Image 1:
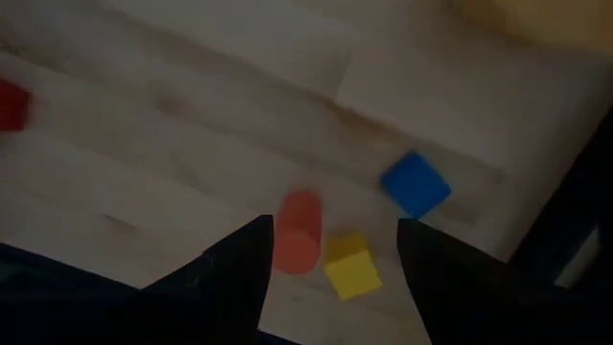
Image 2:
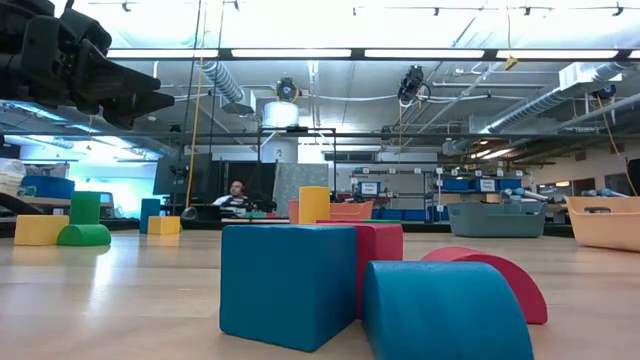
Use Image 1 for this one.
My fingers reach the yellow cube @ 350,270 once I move 16 millimetres right, 79 millimetres down and 79 millimetres forward.
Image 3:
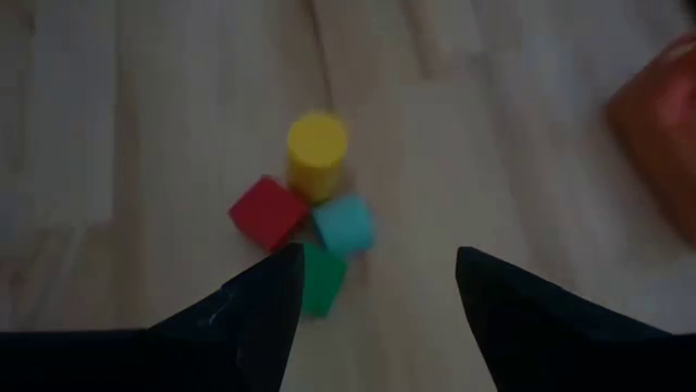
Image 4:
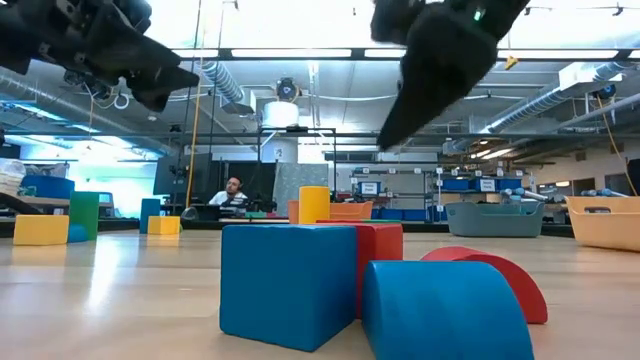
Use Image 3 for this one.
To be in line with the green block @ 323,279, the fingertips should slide 25 millimetres left.
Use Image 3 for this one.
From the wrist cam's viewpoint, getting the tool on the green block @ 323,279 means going down.
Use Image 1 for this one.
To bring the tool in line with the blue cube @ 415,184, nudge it right.
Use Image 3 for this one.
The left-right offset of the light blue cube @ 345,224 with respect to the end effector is 15 millimetres left.
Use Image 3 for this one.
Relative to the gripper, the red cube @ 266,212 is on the left.
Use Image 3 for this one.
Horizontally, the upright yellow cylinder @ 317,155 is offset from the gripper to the left.
